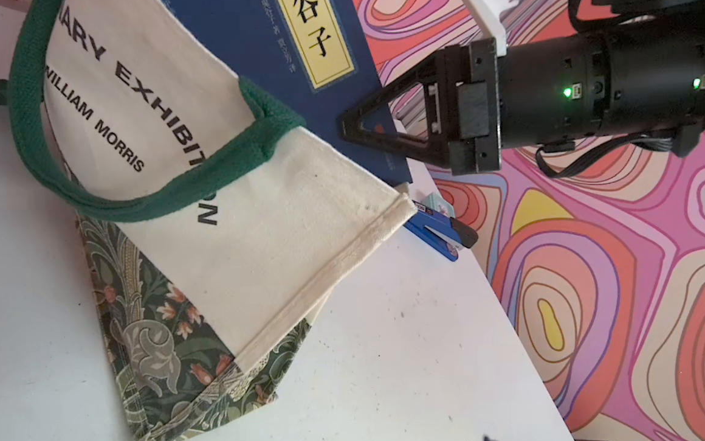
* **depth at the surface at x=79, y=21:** 21.8cm
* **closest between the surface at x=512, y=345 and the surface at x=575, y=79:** The surface at x=575, y=79
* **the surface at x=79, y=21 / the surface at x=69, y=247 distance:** 17.2cm
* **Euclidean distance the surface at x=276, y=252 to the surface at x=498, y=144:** 14.7cm
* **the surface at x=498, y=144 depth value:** 25.2cm
